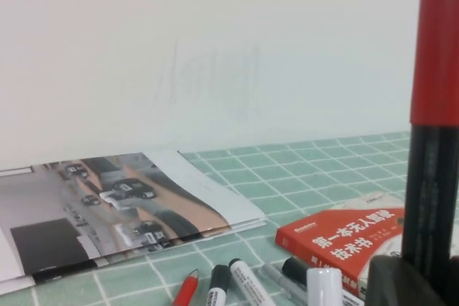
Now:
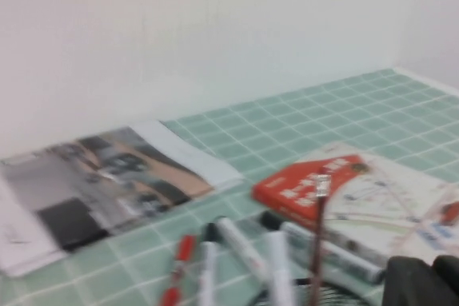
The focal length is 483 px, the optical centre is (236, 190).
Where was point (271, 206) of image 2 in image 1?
[299, 255]
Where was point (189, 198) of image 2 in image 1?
[200, 234]
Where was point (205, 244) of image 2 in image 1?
[214, 291]
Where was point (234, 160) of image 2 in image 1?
[258, 200]
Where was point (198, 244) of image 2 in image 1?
[205, 289]
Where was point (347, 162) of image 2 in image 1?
[393, 215]
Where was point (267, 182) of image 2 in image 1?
[296, 227]
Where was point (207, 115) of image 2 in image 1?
[231, 152]
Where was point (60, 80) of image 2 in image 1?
[72, 89]
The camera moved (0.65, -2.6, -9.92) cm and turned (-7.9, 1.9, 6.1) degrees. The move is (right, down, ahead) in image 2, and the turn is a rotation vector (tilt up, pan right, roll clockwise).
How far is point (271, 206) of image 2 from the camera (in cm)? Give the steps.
Same point in image 1: (299, 255)
Lens distortion: small
With the camera's turn undone = (299, 255) rotated by (7.9, -1.9, -6.1) degrees = (285, 182)
Parallax in y = 182 - 206 = -24 px
Pixels from centre = 182 - 190 = -8 px
Depth = (focal length * move down - pixels from centre * move ahead) / parallax = (483 * (-2.6) - (-8) * (-9.92)) / (-24) = (-1255.8 - 79.36) / (-24) = -1335.16 / (-24) = 55.6 cm
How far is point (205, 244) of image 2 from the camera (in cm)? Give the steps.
Same point in image 1: (214, 291)
Lens distortion: small
With the camera's turn undone = (214, 291) rotated by (7.9, -1.9, -6.1) degrees = (206, 226)
Parallax in y = 226 - 244 = -18 px
Pixels from centre = 226 - 190 = 36 px
Depth = (focal length * move down - pixels from centre * move ahead) / parallax = (483 * (-2.6) - 36 * (-9.92)) / (-18) = (-1255.8 - (-357.12)) / (-18) = -898.68 / (-18) = 49.9 cm
